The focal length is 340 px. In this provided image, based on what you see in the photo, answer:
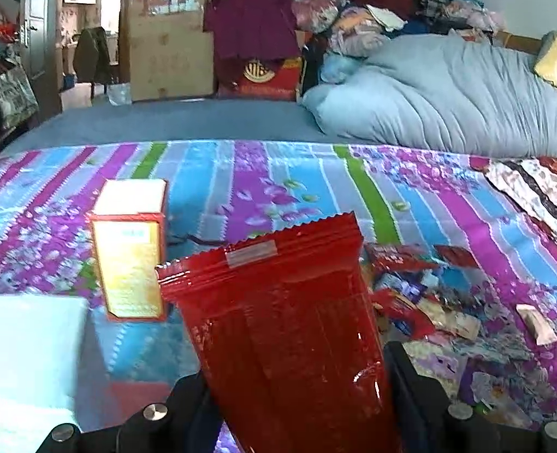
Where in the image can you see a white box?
(22, 363)

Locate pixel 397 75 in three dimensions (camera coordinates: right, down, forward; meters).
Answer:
(0.371, -0.502, 0.971)

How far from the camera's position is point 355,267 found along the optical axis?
0.091 meters

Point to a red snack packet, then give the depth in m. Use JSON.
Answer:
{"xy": [292, 363], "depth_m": 0.086}

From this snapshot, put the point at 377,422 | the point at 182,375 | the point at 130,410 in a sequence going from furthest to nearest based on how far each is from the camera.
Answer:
the point at 182,375 > the point at 130,410 > the point at 377,422

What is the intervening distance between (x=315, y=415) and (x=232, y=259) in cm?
5.0

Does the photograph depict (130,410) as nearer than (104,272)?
Yes

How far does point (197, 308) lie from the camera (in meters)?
0.089

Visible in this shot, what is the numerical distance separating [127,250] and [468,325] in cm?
38.8

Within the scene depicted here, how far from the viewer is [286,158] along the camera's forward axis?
75.6cm

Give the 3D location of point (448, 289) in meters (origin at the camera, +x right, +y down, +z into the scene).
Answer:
(0.217, 0.078, 0.386)

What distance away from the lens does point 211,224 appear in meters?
0.523

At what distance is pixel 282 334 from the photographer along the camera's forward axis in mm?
87

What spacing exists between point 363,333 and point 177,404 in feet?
0.182

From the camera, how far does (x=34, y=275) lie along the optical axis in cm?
38.6

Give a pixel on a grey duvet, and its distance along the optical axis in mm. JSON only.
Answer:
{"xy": [445, 100], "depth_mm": 860}

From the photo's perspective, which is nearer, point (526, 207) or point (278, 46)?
point (526, 207)

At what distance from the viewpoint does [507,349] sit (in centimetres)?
32.8

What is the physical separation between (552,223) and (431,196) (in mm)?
334

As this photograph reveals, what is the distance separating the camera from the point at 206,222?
527mm
